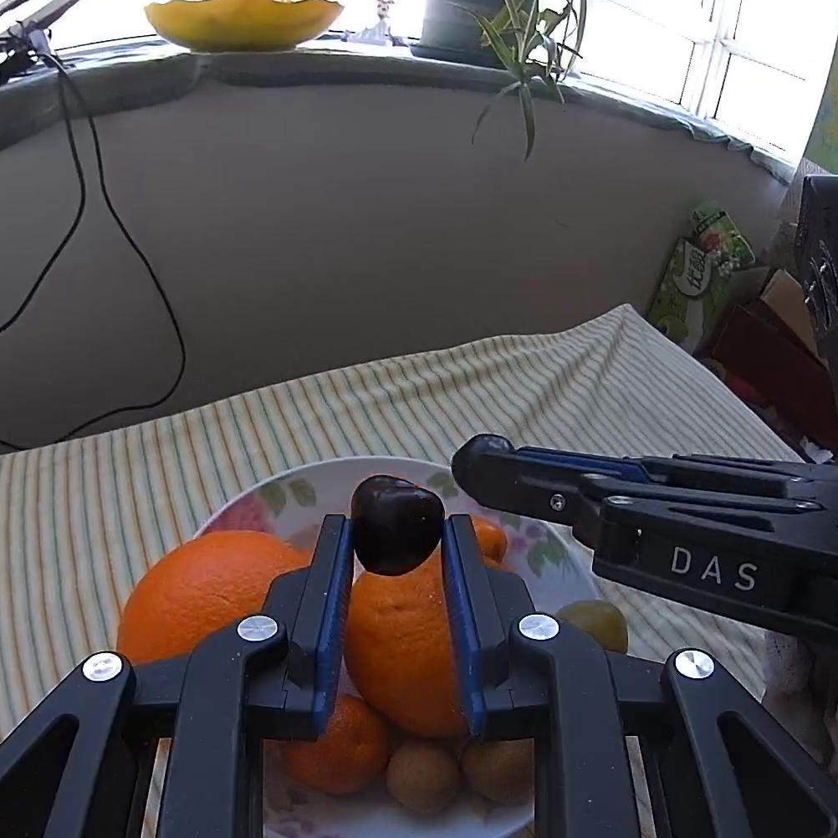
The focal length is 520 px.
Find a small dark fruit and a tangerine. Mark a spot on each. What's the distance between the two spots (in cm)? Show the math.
Small dark fruit: pixel (396, 522), depth ≈ 11.5 cm
Tangerine: pixel (337, 753), depth ≈ 13.4 cm
Gap in the image plane ≈ 8.6 cm
Depth gap = 13.4 − 11.5 = 1.9 cm
Distance = √(gap in the image plane² + depth gap²) = √(8.6² + 1.9²) = 8.8 cm
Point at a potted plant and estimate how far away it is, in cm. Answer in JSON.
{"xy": [491, 1], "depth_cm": 36.8}
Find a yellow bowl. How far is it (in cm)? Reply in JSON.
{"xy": [244, 15], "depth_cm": 31.1}
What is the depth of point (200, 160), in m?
0.374
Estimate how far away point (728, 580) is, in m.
0.080
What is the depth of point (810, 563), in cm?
6.8
